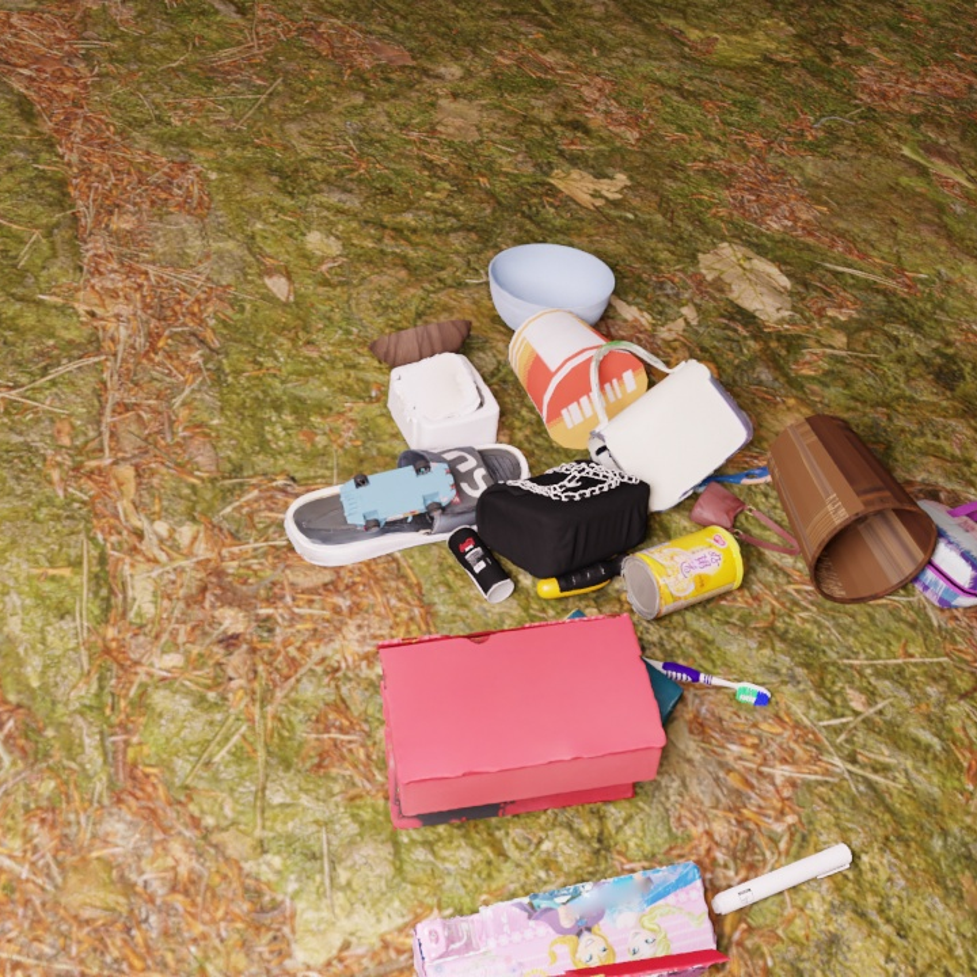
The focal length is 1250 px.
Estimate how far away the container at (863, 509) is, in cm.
128.4
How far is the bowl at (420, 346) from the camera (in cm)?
139.1
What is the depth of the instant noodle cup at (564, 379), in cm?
137.5
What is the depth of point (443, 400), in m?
1.280
